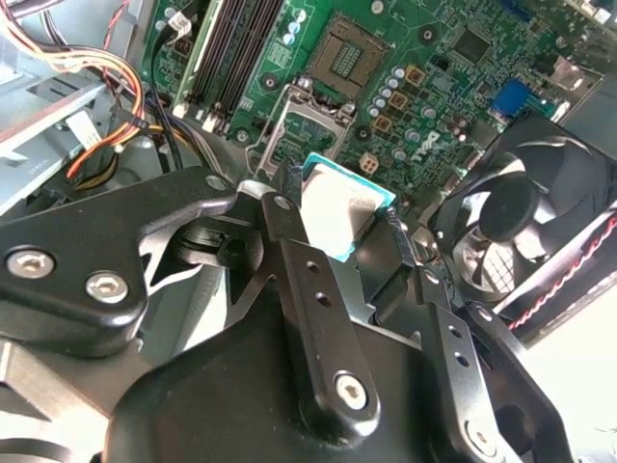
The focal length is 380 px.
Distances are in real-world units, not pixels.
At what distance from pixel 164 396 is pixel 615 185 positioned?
177 mm

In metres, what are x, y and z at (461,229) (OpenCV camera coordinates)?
(0.097, 0.000, 0.241)

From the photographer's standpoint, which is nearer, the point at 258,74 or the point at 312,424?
the point at 312,424

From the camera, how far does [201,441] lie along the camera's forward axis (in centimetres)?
5.3

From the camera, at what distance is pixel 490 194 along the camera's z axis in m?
0.215

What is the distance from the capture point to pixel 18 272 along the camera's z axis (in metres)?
0.059

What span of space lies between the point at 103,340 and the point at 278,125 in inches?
8.51

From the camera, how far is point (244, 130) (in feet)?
0.908

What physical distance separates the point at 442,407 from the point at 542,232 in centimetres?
14.4

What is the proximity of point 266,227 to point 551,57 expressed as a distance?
0.240 meters

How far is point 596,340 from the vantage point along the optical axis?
17.1 centimetres

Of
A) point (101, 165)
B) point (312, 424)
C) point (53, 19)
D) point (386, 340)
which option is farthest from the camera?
point (101, 165)

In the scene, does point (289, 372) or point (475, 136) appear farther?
point (475, 136)

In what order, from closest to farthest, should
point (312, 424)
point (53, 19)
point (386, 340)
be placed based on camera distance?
point (312, 424)
point (386, 340)
point (53, 19)

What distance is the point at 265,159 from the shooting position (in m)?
0.263

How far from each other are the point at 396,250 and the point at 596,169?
10.5 cm

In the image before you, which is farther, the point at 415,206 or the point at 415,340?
the point at 415,206

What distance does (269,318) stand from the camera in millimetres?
77

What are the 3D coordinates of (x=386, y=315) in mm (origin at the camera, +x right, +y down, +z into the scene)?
(25, 28, 122)

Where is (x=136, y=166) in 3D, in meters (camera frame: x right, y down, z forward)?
(-0.137, -0.050, 0.303)

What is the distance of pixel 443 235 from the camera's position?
0.245 meters

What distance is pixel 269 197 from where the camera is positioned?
113mm

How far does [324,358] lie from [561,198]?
0.551ft
